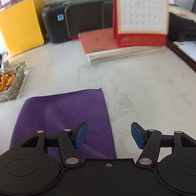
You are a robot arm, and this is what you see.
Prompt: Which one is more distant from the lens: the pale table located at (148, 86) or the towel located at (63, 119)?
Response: pale table

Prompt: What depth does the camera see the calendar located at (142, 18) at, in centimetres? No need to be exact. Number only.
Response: 28

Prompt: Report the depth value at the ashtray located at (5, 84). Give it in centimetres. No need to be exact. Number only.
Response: 31

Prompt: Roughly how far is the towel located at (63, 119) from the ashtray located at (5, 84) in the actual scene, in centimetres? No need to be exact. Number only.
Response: 24

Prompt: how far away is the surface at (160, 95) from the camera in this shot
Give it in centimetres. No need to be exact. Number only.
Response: 27

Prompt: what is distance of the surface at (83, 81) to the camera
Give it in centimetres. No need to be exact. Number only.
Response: 32

